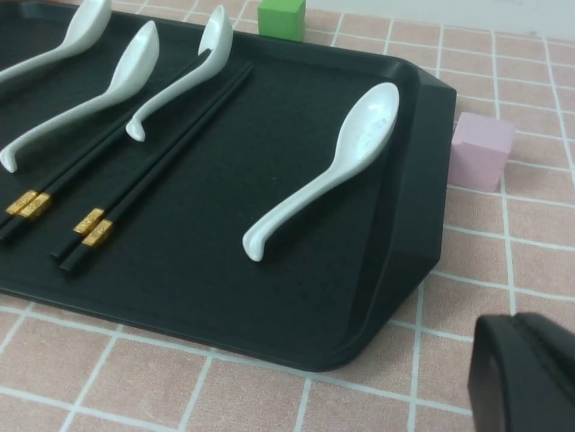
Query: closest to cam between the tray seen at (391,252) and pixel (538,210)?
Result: the tray seen at (391,252)
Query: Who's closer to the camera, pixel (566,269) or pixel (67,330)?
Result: pixel (67,330)
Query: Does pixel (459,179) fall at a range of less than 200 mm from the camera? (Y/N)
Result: N
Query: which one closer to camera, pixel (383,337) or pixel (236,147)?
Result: pixel (383,337)
